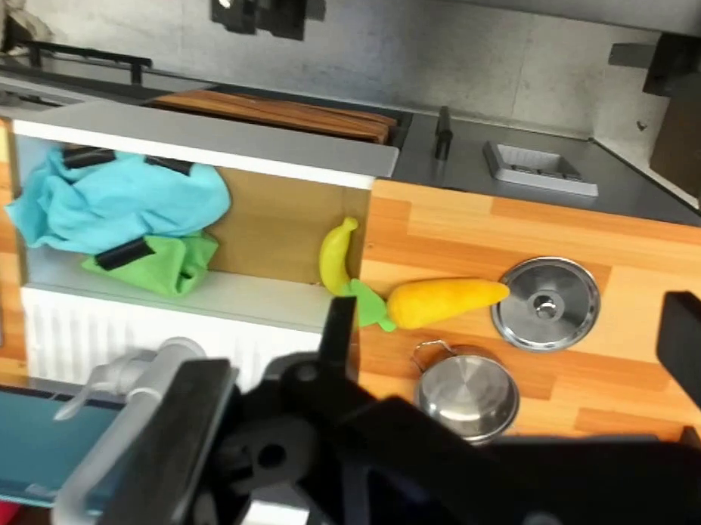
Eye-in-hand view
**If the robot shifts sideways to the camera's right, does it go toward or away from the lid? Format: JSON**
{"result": "toward"}

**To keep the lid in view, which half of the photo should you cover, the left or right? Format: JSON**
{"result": "left"}

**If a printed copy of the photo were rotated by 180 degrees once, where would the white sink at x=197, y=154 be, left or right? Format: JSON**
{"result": "right"}

